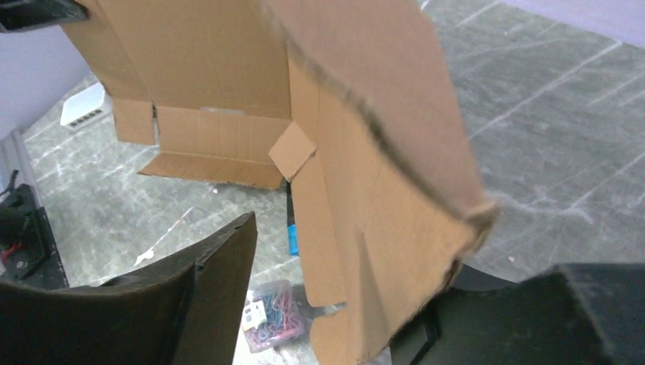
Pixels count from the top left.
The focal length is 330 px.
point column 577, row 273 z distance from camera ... 3.4 centimetres
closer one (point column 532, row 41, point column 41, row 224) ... Point column 532, row 41
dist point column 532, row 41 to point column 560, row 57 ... 4.0 centimetres
